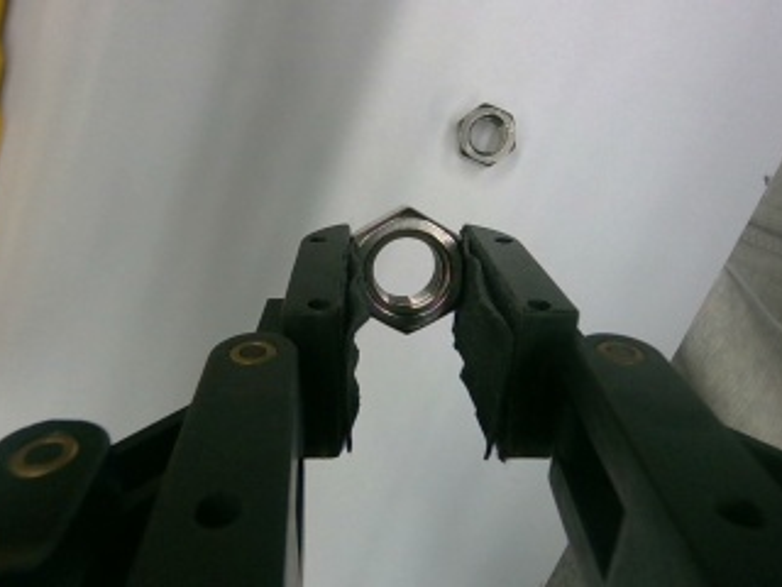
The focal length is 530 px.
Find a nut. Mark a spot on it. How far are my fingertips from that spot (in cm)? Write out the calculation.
Where the fingertips would meet: at (416, 303), depth ≈ 11.2 cm
Nut: at (406, 311), depth ≈ 11.3 cm
Ahead = object depth − fingertip depth = 11.3 − 11.2 = 0.1 cm
Right of the fingertips ≈ -0.2 cm
Down from the fingertips ≈ 0.2 cm
Distance = √(ahead² + right² + down²) = √(0.1² + (-0.2)² + 0.2²) = 0.3 cm
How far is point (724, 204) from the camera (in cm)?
21.2
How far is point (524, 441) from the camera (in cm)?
8.8
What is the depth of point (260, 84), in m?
0.216
